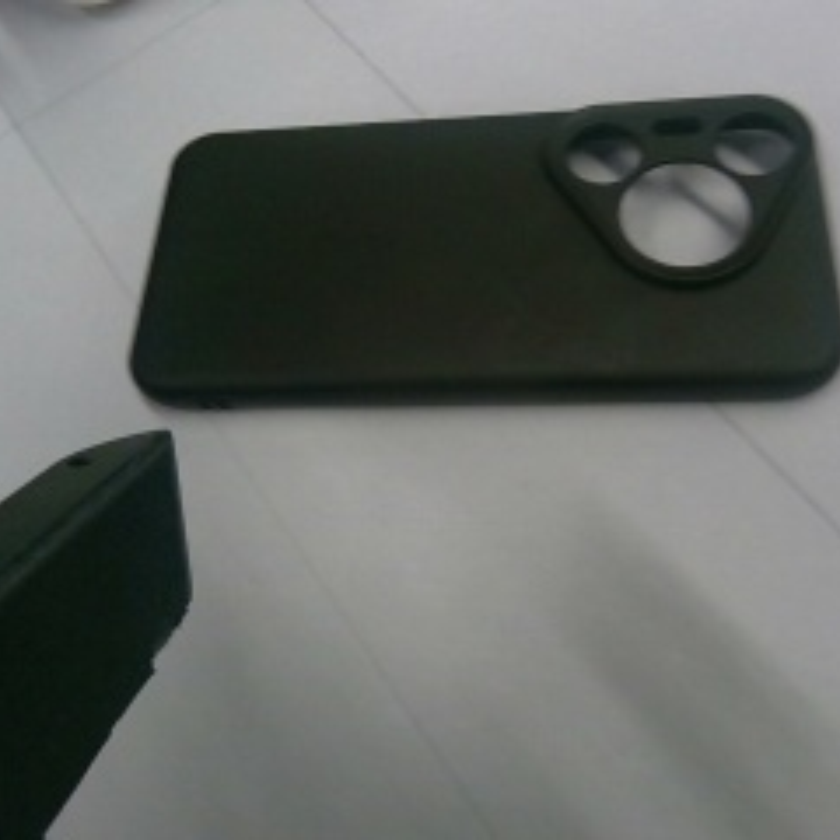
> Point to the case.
(446, 264)
